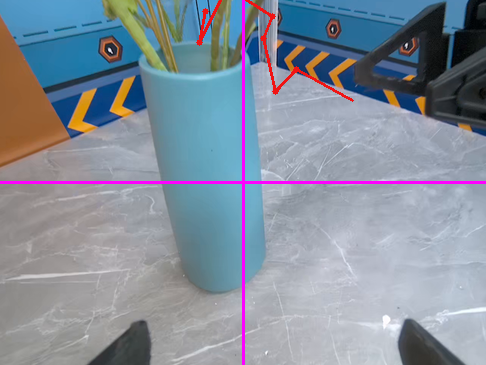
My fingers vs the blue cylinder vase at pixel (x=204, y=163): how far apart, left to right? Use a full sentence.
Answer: The lateral move that lines the hand up with the blue cylinder vase at pixel (x=204, y=163) is 4.7 cm to the left.
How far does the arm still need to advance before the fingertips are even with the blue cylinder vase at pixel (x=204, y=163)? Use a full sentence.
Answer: The fingertips would draw even with the blue cylinder vase at pixel (x=204, y=163) after a forward move of 10.6 cm.
